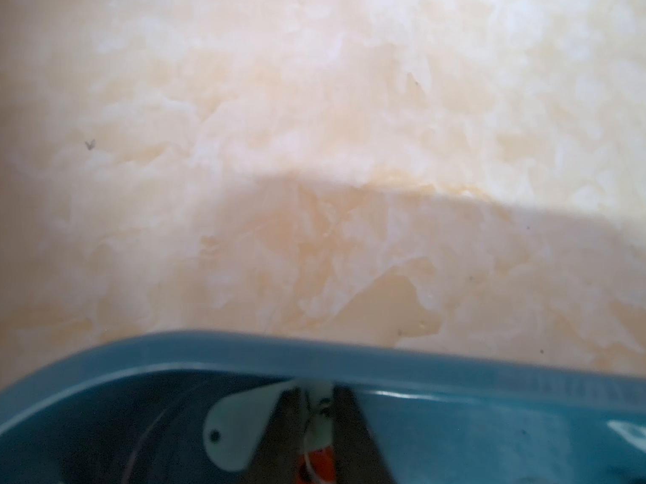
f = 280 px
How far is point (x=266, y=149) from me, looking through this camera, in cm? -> I'd estimate 13.0 cm.
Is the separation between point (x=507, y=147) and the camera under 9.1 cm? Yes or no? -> no
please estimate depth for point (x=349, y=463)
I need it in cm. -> It's roughly 6.5 cm from the lens.
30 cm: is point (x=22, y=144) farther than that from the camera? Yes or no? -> no
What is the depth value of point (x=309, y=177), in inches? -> I'd say 5.1 in.
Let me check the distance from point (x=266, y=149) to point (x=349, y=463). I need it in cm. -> My estimate is 11.3 cm.
